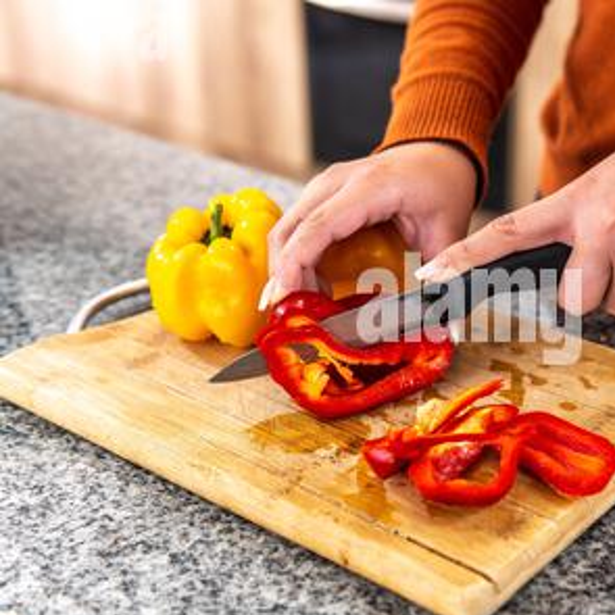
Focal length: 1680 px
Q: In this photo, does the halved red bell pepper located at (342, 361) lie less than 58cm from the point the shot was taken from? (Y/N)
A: N.
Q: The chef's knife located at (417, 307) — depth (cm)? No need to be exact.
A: 91cm.
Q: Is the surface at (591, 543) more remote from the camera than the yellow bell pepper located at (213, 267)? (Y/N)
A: N.
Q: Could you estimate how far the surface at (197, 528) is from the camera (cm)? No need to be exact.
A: 80cm.
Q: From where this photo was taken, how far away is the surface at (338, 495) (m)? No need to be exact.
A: 0.80m.
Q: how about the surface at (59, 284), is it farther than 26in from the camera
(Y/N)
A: Y.
